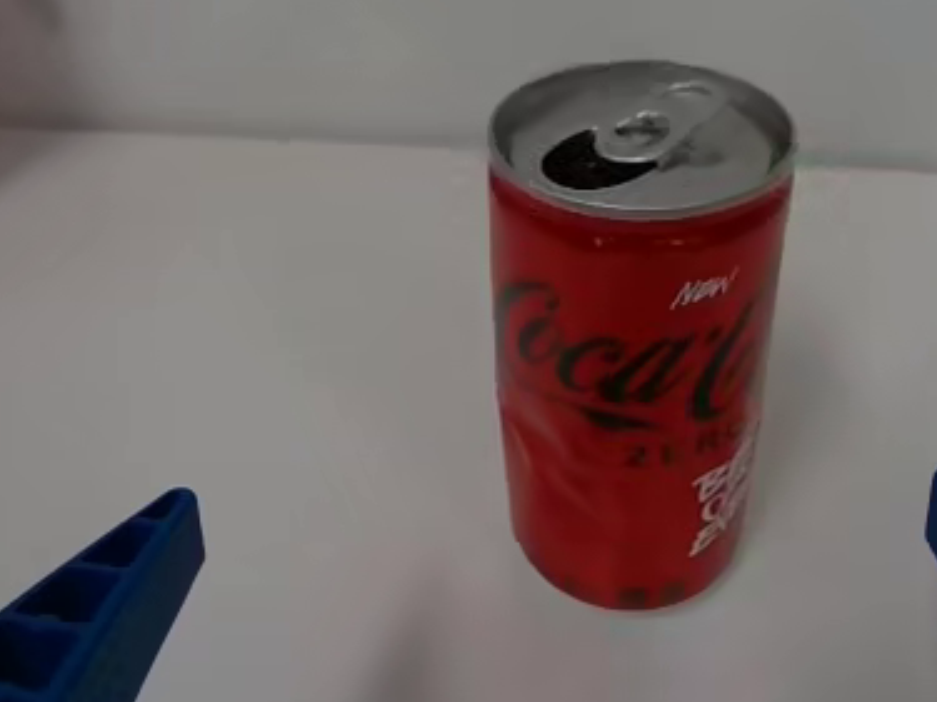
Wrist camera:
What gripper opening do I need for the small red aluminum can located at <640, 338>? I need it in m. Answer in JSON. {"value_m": 0.049}
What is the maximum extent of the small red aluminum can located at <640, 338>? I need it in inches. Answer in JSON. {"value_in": 4.4}
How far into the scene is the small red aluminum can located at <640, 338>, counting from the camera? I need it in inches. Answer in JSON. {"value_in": 6.3}
